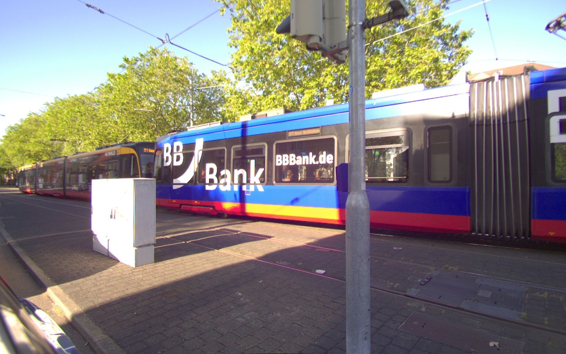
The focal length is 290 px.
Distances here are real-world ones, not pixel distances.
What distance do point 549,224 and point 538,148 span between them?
132 centimetres

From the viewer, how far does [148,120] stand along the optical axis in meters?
36.1

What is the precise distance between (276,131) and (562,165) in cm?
617

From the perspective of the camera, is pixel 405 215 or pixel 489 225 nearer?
pixel 489 225

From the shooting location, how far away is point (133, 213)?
15.3 feet

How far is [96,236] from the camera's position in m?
7.46

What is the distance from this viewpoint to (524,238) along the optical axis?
555 centimetres

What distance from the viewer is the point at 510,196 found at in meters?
5.50

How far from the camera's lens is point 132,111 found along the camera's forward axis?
28.2 m

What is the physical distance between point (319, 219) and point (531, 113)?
15.8ft

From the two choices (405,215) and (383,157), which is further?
(383,157)

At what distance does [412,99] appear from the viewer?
6.44 m

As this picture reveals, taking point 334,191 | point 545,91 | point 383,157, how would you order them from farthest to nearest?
point 383,157 → point 334,191 → point 545,91

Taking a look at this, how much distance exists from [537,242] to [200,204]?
9457 mm

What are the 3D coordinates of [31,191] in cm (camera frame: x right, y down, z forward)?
(-2670, 158, 3174)

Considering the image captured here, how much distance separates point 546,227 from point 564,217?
311mm

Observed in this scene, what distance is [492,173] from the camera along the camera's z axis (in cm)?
560

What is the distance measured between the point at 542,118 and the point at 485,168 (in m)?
1.22

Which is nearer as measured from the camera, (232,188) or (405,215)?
(405,215)

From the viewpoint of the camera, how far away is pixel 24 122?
59399 millimetres

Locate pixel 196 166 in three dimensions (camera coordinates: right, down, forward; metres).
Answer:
(-3.00, -0.35, 10.73)

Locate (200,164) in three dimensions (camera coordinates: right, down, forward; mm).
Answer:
(-2863, -412, 10747)

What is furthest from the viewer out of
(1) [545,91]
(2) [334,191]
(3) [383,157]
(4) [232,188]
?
(4) [232,188]
